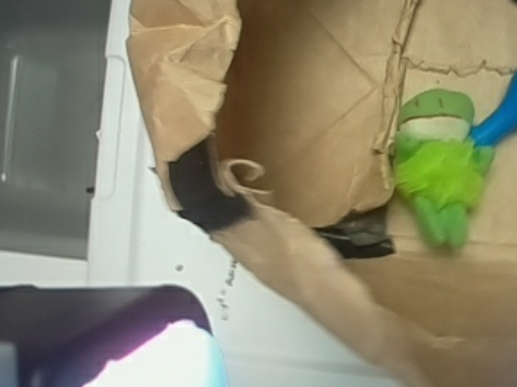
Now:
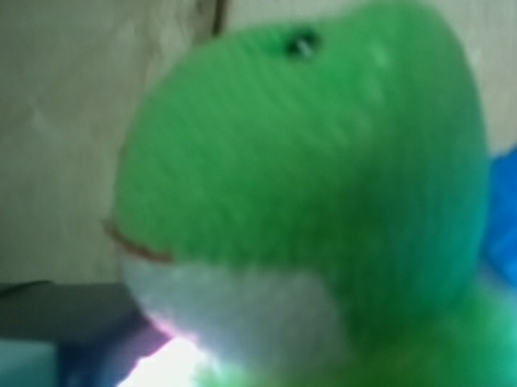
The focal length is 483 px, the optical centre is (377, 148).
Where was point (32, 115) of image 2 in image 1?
[348, 115]
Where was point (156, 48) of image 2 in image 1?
[386, 98]
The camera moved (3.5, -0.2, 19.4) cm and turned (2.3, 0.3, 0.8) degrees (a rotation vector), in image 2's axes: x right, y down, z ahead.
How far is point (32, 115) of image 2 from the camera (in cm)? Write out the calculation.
In image 1: (348, 115)
Lens distortion: too large to triangulate
Depth by eye ≈ 7.1 cm
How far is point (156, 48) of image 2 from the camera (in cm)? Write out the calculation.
In image 1: (386, 98)
Lens distortion: small
With the camera's turn undone = (386, 98) rotated by (-2.3, -0.3, -0.8) degrees = (383, 117)
Shift in x = 383 − 156 = 227 px
Pixels from centre = 383 − 377 = 6 px
Depth = (focal length × move right − pixels from centre × move ahead) ÷ shift = (483 × 3.5 − 6 × 19.4) ÷ 227 = (1690.5 − 116.4) ÷ 227 = 1574.1 ÷ 227 = 6.9 cm
